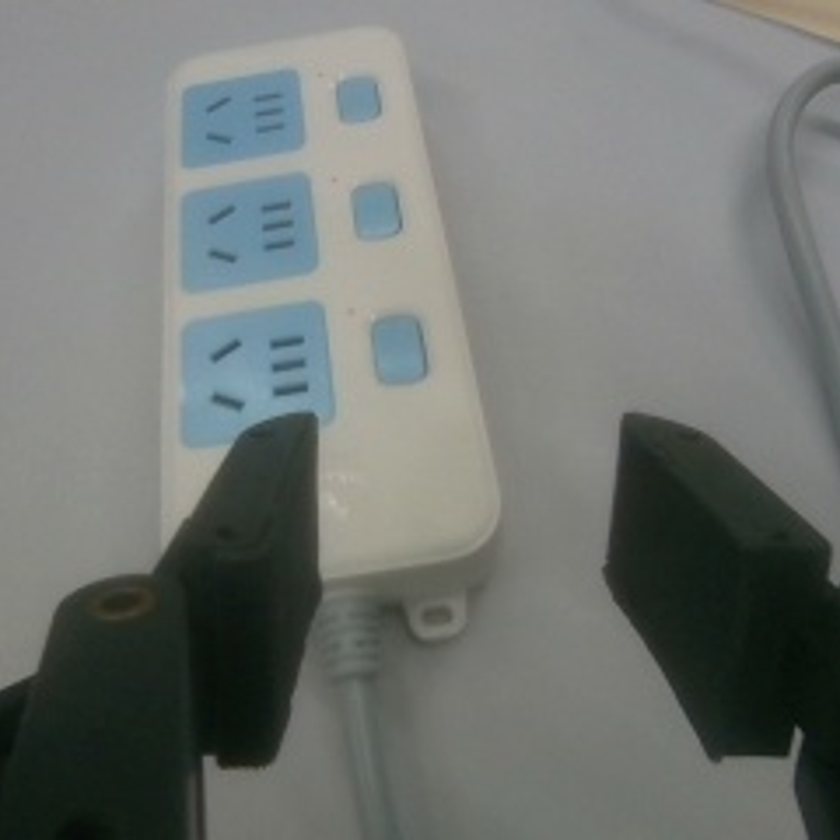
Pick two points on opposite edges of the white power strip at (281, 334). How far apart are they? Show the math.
Physical size ≈ 7.0 cm
Endpoints: (166, 334), (463, 334)
Size in pixels = 463 - 166 = 297 px
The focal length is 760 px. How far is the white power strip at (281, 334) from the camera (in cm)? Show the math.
Depth = focal length · physical size / size in pixels = 760 · 7.0 / 297 = 17.9 cm
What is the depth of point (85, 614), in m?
0.07
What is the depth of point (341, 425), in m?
0.17
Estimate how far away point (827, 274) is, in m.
0.21
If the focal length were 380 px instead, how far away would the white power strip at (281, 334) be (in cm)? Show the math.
Depth = focal length · physical size / size in pixels = 380 · 7.0 / 297 = 9.0 cm
